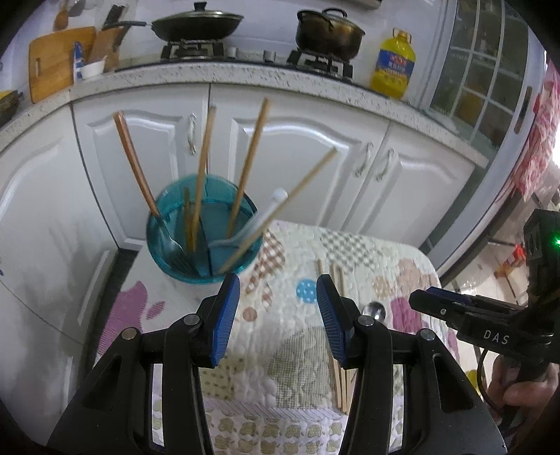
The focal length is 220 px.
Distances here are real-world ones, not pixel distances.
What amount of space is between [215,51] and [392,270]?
2.636 feet

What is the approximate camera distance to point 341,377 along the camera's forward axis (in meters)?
0.22

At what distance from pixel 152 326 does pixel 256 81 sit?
45.9 centimetres

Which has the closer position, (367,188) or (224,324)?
(224,324)

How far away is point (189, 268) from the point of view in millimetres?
210

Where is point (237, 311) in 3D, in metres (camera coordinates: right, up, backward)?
(-0.052, -0.110, -0.268)

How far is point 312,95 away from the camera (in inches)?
15.67

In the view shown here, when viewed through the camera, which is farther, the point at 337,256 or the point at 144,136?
the point at 144,136

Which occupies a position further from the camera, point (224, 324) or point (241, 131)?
point (241, 131)

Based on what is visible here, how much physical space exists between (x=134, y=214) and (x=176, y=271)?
62.9cm

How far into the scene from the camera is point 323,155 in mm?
515

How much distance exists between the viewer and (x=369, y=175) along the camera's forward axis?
55.7cm

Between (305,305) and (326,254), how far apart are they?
105 millimetres

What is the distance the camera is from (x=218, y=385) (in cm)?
19.3

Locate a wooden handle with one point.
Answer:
(140, 175)

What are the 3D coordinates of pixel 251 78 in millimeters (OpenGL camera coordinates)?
(-51, 300, -354)

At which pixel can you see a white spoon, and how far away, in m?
[259, 221], 0.205 m

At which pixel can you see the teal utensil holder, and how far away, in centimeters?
(200, 242), 24.1 centimeters

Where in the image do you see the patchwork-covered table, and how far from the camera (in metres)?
(368, 252), 0.384 metres

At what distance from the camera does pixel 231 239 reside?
0.23m

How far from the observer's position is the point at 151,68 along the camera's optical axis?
0.30 meters
